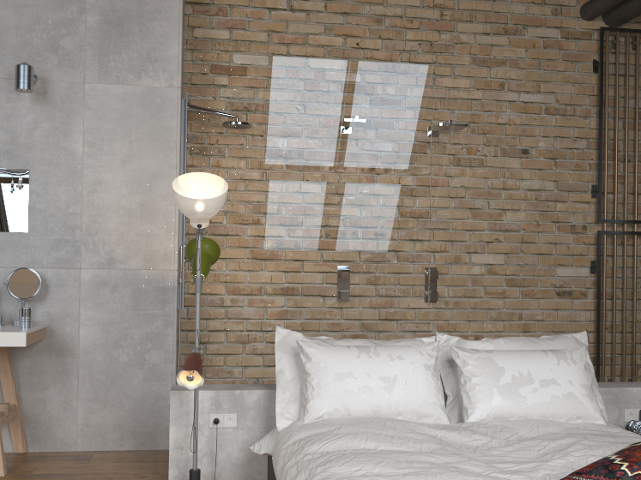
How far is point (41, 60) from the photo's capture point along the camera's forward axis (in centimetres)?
460

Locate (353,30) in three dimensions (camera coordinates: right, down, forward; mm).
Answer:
(185, -1163, 4254)

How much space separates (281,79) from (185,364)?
1.65 metres

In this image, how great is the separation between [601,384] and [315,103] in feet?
7.43

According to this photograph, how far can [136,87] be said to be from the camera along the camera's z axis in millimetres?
4678

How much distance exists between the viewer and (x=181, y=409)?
12.6 ft

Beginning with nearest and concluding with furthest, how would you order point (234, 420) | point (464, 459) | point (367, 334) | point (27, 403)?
point (464, 459)
point (234, 420)
point (367, 334)
point (27, 403)

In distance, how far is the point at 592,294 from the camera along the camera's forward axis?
4.42 m

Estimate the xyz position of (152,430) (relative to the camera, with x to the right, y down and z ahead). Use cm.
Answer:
(-103, 117, 462)

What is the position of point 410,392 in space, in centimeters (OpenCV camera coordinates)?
(43, 72, 359)

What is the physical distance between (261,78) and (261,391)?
168 centimetres

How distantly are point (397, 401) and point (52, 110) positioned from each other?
8.91 feet

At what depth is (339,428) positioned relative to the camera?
131 inches

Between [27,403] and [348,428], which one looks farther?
[27,403]

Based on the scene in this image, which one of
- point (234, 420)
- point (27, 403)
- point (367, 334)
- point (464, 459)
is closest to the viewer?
point (464, 459)

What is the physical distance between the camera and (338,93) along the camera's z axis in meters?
4.23

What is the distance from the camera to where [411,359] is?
145 inches

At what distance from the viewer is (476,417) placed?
3614 mm

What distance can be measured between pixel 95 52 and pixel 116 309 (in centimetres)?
157

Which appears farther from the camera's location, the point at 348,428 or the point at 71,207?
the point at 71,207

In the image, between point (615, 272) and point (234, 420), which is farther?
point (615, 272)

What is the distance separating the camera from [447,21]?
4337mm

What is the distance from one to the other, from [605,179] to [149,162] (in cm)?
272
